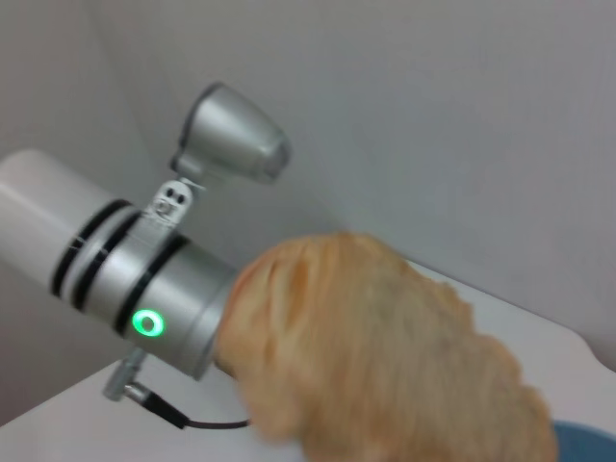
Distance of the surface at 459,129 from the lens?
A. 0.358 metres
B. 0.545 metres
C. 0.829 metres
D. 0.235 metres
B.
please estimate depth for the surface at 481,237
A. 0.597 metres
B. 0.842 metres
A.
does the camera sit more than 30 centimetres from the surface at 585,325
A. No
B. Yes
B.
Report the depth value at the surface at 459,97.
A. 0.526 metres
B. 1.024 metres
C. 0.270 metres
A.
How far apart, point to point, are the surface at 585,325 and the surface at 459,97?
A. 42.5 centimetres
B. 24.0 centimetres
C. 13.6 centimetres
B.
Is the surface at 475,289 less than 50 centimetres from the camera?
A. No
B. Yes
A.
